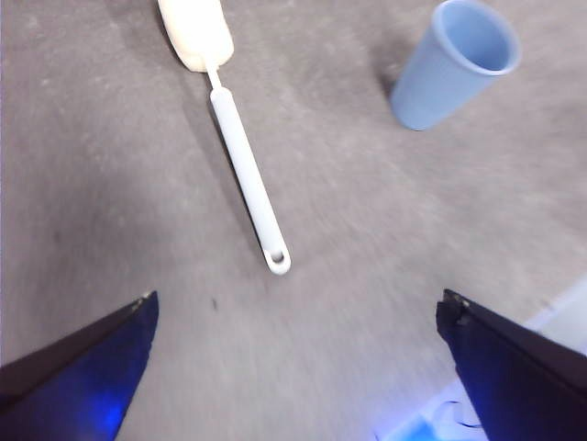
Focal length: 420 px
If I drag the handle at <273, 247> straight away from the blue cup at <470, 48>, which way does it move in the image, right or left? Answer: left
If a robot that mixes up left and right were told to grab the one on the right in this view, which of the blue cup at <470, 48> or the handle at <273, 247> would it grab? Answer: the handle
